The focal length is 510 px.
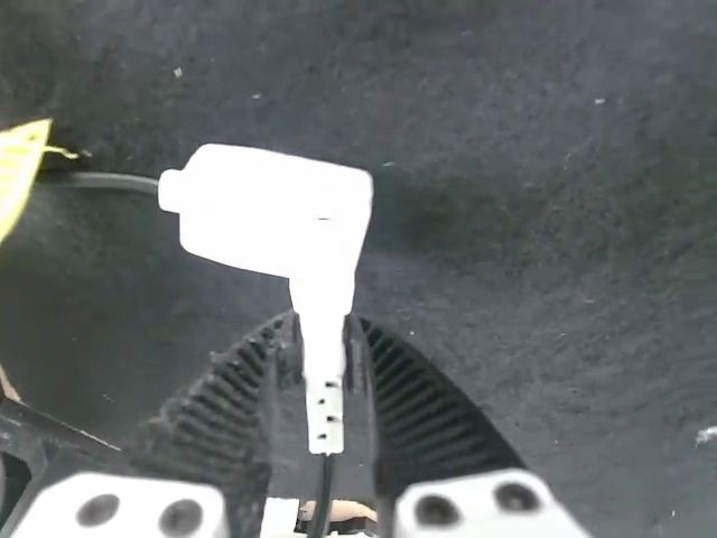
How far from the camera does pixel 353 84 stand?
12.7 centimetres

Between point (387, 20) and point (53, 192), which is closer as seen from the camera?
point (387, 20)

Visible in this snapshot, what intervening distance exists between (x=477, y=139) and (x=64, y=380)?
0.631 feet

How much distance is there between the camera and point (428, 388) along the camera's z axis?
0.10 metres

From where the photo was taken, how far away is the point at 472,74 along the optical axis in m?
0.12

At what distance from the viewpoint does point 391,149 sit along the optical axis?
0.14 metres

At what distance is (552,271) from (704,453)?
12.7cm

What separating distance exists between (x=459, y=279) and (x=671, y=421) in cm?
11.4

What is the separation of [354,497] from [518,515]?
0.20 m

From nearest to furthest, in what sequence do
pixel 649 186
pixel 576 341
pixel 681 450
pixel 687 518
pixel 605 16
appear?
pixel 605 16 → pixel 649 186 → pixel 576 341 → pixel 681 450 → pixel 687 518

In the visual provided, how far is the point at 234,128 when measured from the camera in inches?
5.41

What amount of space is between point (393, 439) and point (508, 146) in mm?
84

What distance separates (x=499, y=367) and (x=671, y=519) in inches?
5.83

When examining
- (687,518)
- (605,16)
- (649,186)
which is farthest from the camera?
(687,518)

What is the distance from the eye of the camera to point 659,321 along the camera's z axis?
16.9 centimetres

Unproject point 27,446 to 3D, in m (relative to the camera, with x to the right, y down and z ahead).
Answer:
(-0.155, 0.088, 0.243)

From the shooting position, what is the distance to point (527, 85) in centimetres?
12.5

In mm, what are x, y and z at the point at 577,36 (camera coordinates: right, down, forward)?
(52, -52, 117)

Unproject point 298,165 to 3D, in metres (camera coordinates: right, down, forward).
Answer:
(-0.014, -0.026, 0.135)

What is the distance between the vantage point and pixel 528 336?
0.18m

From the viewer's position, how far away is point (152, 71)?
0.424 ft

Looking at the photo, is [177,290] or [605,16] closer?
[605,16]

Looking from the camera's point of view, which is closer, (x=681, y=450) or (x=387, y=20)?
(x=387, y=20)
